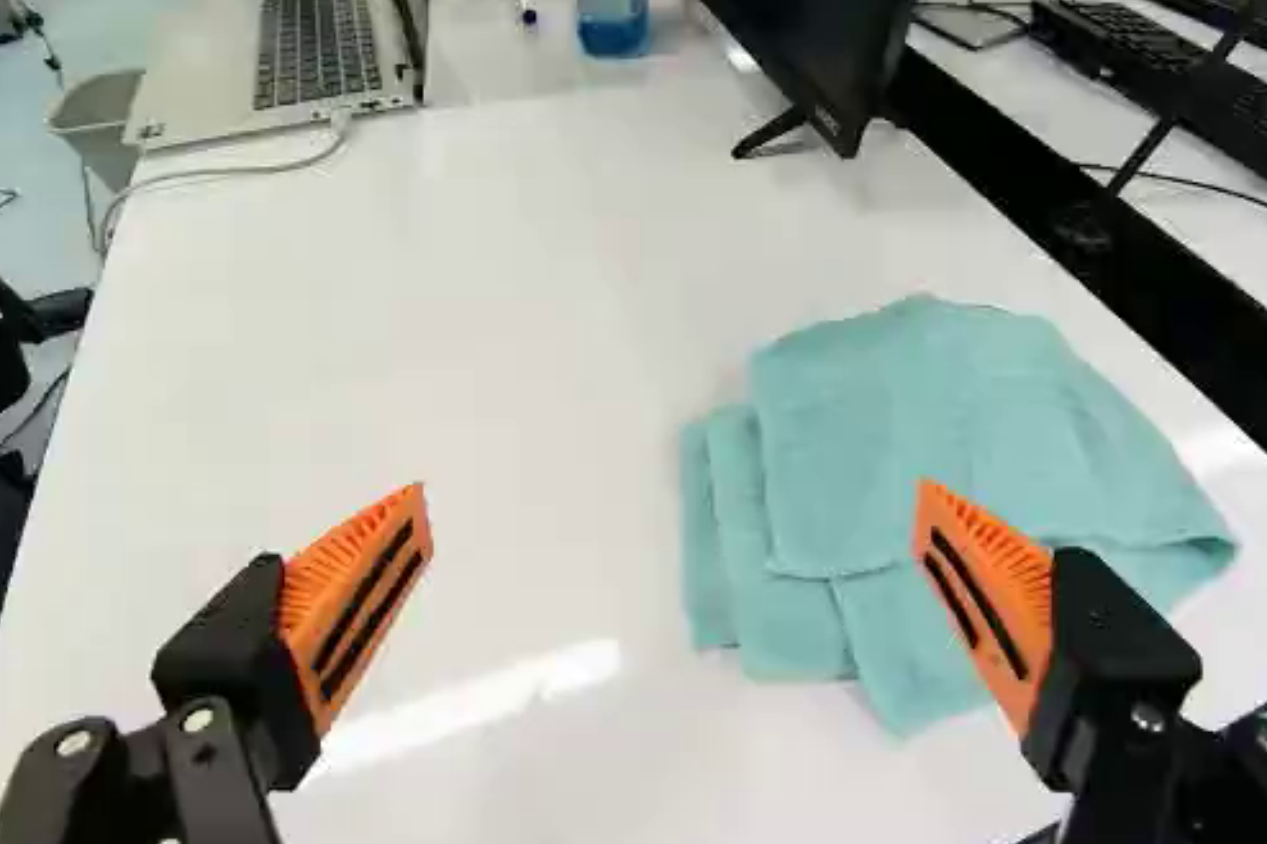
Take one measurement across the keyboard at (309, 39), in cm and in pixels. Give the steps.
Physical span ~ 9.9 cm
Edge pixels: (261, 47), (370, 30)
Span in pixels = sqrt((370 - 261)**2 + (47 - 30)**2) = 110 px
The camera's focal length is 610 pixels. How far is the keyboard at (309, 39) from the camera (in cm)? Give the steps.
Distance = focal length * physical span / span in pixels = 610 * 9.9 / 110 = 54.9 cm
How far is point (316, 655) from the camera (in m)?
0.13
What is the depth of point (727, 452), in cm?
29.6
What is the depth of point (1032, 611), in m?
0.12
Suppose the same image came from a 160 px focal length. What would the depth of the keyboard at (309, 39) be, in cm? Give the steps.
Distance = focal length * physical span / span in pixels = 160 * 9.9 / 110 = 14.4 cm
